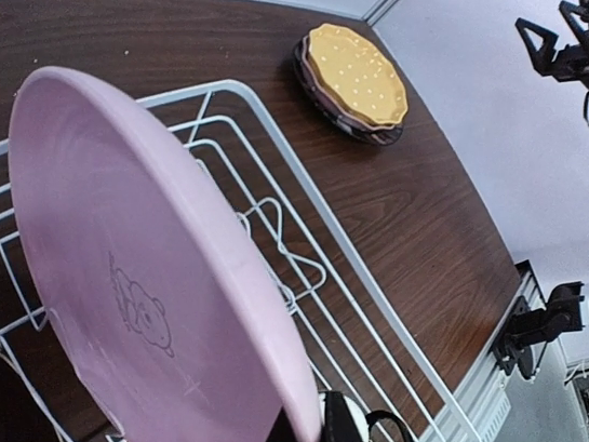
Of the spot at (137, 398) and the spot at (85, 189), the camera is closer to the spot at (85, 189).
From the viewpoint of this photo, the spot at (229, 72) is 0.448m away.
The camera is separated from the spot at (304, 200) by 0.426m.
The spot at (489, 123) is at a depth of 0.697m.
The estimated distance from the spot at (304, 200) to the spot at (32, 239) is 0.306m.
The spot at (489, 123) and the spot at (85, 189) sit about 0.788m from each other.
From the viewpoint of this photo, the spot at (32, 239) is 0.163m away.
